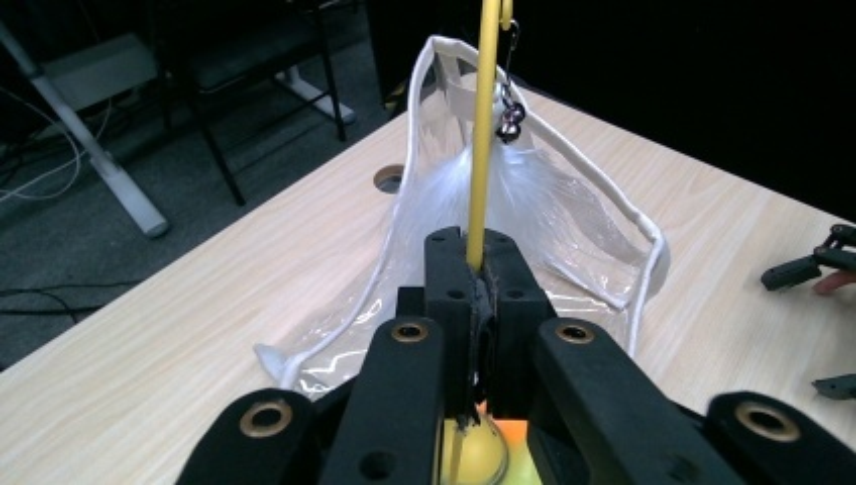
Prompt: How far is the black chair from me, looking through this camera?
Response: 1.200 m

